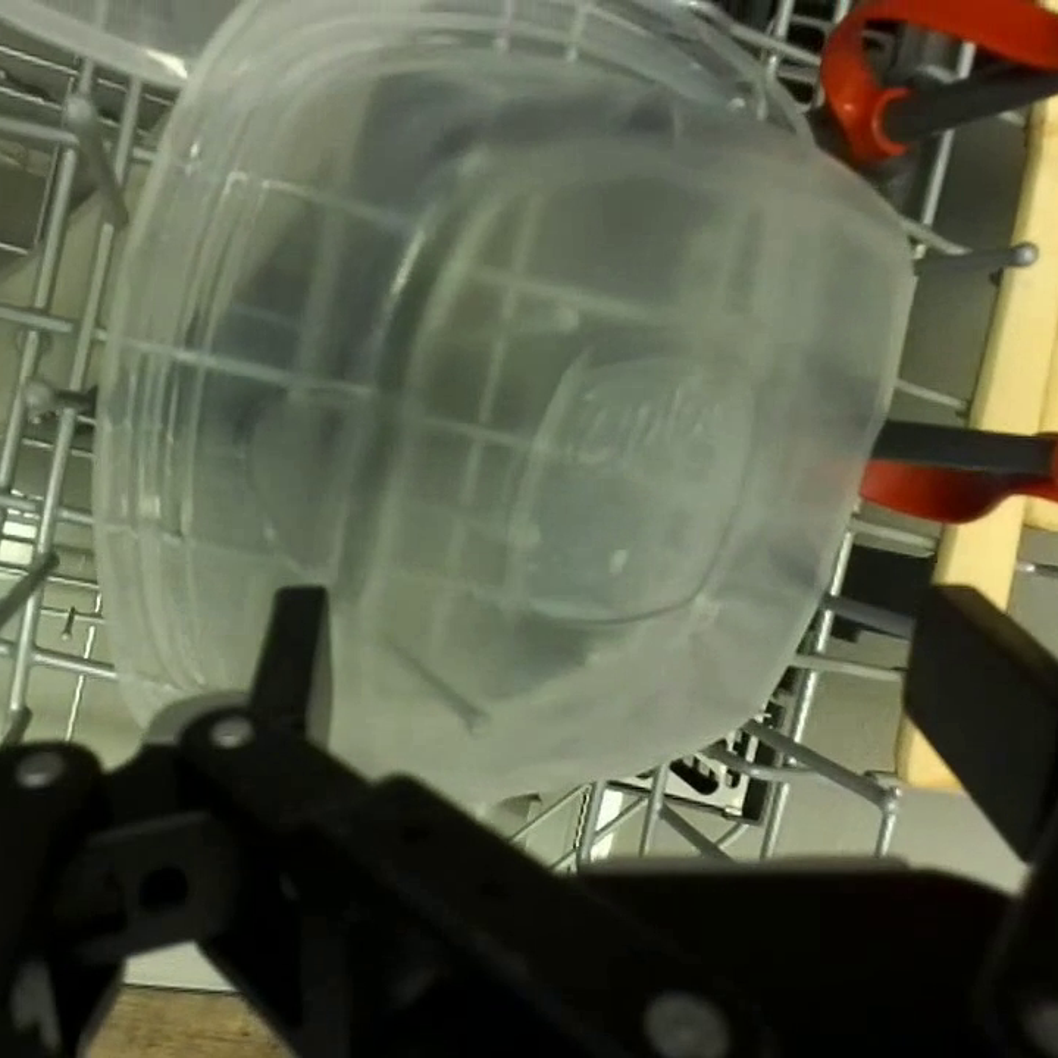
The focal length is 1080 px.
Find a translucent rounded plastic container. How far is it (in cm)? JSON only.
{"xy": [515, 291], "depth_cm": 18.9}
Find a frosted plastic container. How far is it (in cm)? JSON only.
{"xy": [130, 46], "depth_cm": 20.5}
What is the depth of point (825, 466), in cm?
22.6
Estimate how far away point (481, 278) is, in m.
0.187
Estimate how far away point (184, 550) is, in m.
0.200
